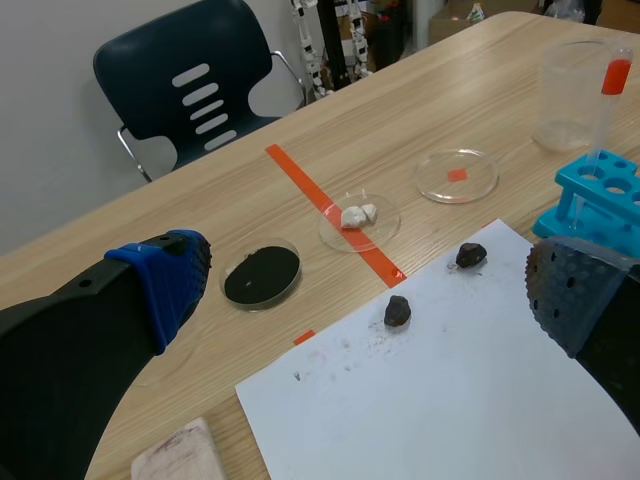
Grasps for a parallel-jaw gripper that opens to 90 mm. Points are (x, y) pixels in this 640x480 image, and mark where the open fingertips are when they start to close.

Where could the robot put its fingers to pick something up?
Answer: [[358, 201], [359, 238]]

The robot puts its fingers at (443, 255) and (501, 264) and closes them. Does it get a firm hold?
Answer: Yes

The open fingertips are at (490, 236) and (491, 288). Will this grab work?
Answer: No

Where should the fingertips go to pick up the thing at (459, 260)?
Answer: [[464, 285], [476, 235]]

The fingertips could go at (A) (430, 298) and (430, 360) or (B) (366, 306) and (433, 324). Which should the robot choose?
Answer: B

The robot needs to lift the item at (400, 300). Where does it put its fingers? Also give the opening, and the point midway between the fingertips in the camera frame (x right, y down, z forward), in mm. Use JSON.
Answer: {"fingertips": [[377, 309], [421, 321]], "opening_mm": 40, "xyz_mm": [65, 59, 341]}

